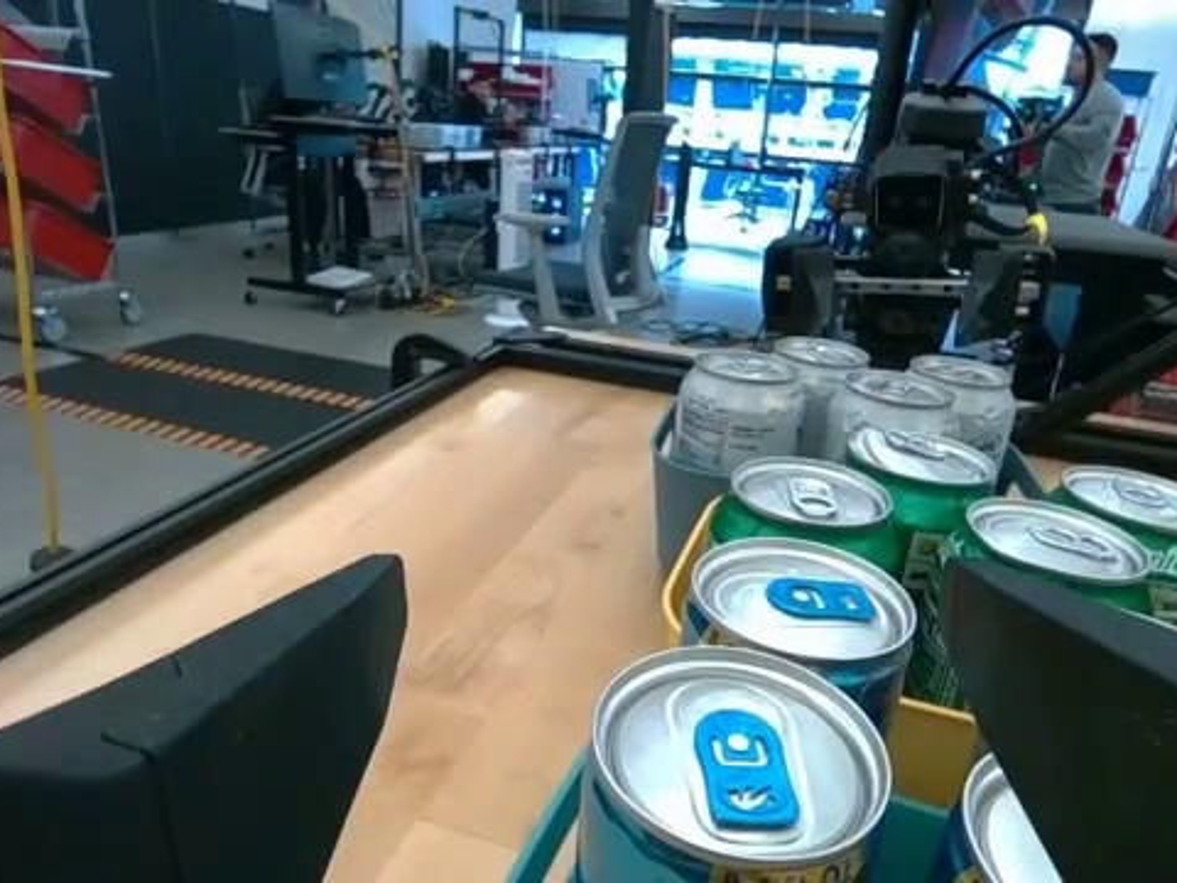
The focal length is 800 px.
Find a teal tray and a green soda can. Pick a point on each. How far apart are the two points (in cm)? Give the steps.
Teal tray: pixel (913, 822), depth ≈ 25.8 cm
Green soda can: pixel (798, 499), depth ≈ 27.5 cm
Gap across the image ≈ 11.1 cm
Depth gap = 27.5 − 25.8 = 1.7 cm
Distance = √(gap across the image² + depth gap²) = √(11.1² + 1.7²) = 11.2 cm
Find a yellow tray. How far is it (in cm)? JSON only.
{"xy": [935, 744], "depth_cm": 25.5}
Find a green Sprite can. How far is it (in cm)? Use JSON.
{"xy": [1175, 518], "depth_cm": 28.5}
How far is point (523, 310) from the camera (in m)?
3.448
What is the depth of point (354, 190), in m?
4.321
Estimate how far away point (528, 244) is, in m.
3.685
